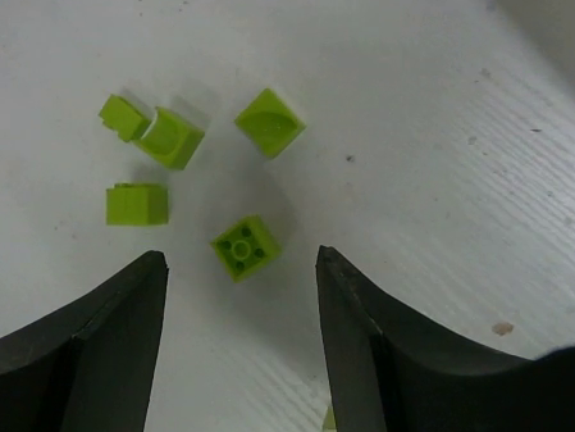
After rotating the image 180 degrees, would the lime green lego at (265, 121) be shown higher than the square lime brick at (132, 203)?
no
Which way would a fan aimed from the green brick at (172, 140) at the lime green lego at (265, 121) push the air, left or right as seen by the camera?
right
Because of the green brick at (172, 140), which side of the frame is the safe lane, left or right?
right
Measuring each object's horizontal distance from the right edge of the image, which is farther, the lime green lego at (265, 121) or the square lime brick at (132, 203)?
the square lime brick
